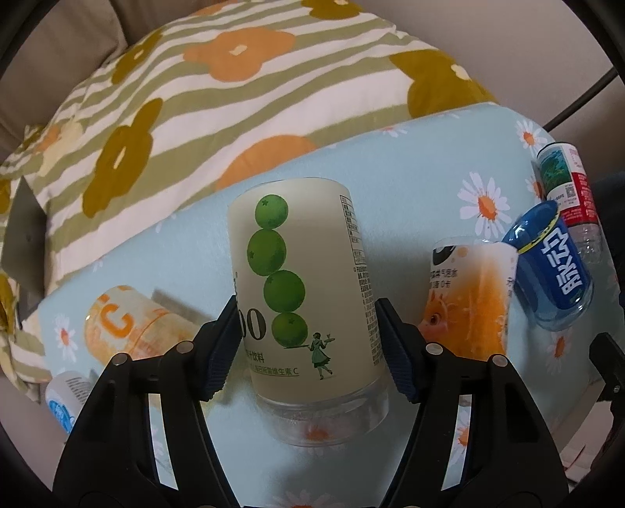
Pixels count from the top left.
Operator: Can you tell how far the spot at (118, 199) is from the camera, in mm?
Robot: Approximately 362 millimeters
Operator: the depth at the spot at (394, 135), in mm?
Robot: Approximately 180 millimeters
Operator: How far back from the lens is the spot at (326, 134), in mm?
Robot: Approximately 306 millimeters
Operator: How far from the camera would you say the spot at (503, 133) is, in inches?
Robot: Approximately 7.3 inches
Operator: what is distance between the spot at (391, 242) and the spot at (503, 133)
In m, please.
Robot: Approximately 0.206 meters
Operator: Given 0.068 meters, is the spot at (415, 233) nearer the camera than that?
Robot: No
